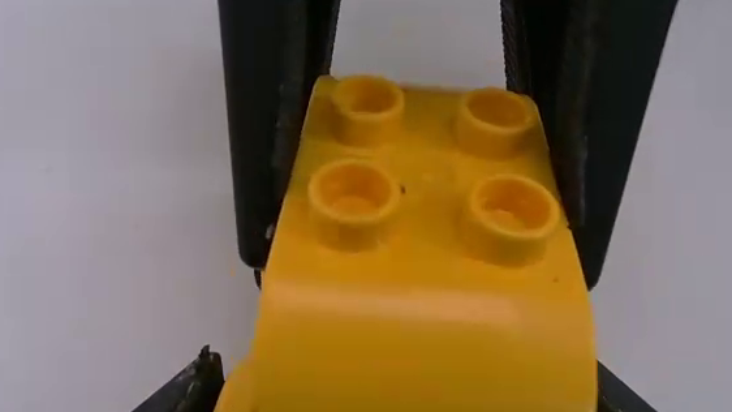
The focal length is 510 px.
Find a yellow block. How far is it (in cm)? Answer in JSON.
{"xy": [417, 369], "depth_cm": 5.2}
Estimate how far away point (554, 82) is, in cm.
8.2
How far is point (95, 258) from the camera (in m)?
0.126
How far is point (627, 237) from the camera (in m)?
0.137
